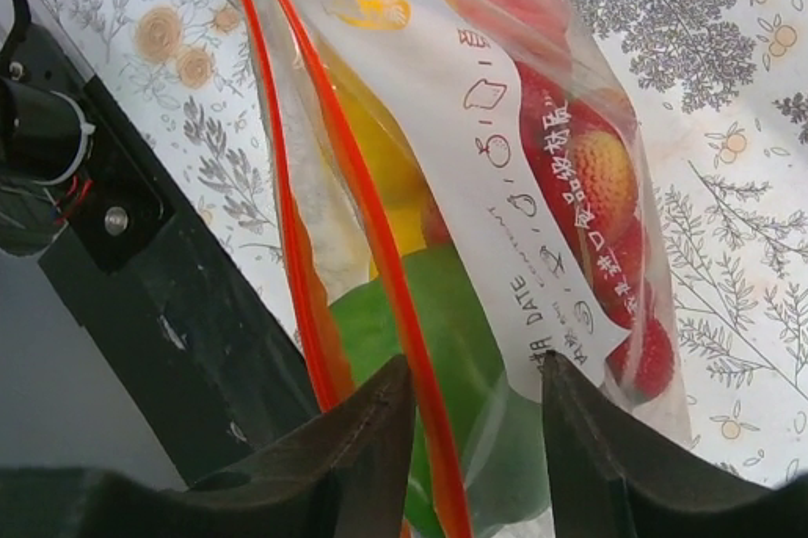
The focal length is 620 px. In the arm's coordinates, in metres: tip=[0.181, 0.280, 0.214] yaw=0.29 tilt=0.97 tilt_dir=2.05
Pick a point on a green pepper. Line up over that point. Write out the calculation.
Green pepper: pixel (480, 418)
Going straight down, the gripper lands at: (478, 366)
Offset right in the image ≈ 0.002 m
Offset up in the image ≈ -0.012 m
Image right, in the arm's axes = (cos(yaw), sin(yaw)) = (cos(0.29), sin(0.29)) = (0.958, 0.286)
Image up, in the arm's axes = (-sin(yaw), cos(yaw)) = (-0.286, 0.958)
Move = offset right × image right + offset up × image up = 0.002 × (0.958, 0.286) + (-0.012) × (-0.286, 0.958) = (0.005, -0.011) m
Target = tip + move = (0.181, 0.280) + (0.005, -0.011) = (0.186, 0.269) m
Distance to move = √(0.005² + (-0.011)²) = 0.012 m
Lined up before the move (within 0.02 m)? 0.012 < 0.02, so yes
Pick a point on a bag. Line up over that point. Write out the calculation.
Bag: pixel (471, 232)
Going straight down, the gripper lands at: (478, 366)
Offset right in the image ≈ 0.002 m
Offset up in the image ≈ 0.030 m
Image right, in the arm's axes = (cos(yaw), sin(yaw)) = (cos(0.29), sin(0.29)) = (0.958, 0.286)
Image up, in the arm's axes = (-sin(yaw), cos(yaw)) = (-0.286, 0.958)
Move = offset right × image right + offset up × image up = 0.002 × (0.958, 0.286) + 0.030 × (-0.286, 0.958) = (-0.007, 0.029) m
Target = tip + move = (0.181, 0.280) + (-0.007, 0.029) = (0.174, 0.309) m
Distance to move = √((-0.007)² + 0.029²) = 0.030 m
Lined up before the move (within 0.02 m)? 0.030 ≥ 0.02, so no
